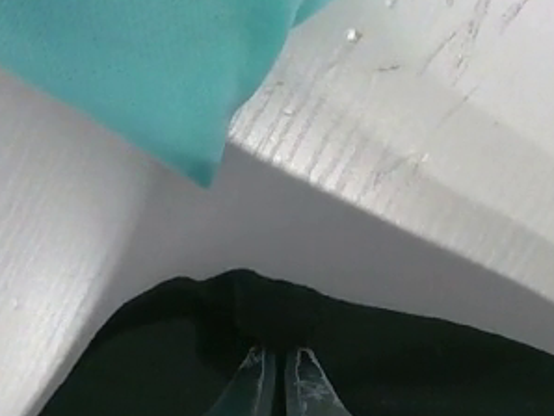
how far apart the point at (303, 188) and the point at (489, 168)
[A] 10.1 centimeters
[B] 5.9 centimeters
B
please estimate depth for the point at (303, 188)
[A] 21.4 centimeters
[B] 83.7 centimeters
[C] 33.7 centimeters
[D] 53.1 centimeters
A
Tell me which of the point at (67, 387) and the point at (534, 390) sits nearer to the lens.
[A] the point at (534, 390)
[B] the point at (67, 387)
B
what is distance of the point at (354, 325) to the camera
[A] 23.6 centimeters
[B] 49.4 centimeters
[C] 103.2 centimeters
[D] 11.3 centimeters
A
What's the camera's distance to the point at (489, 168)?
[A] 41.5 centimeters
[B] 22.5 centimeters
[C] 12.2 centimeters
B
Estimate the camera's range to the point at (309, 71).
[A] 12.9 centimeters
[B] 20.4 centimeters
B
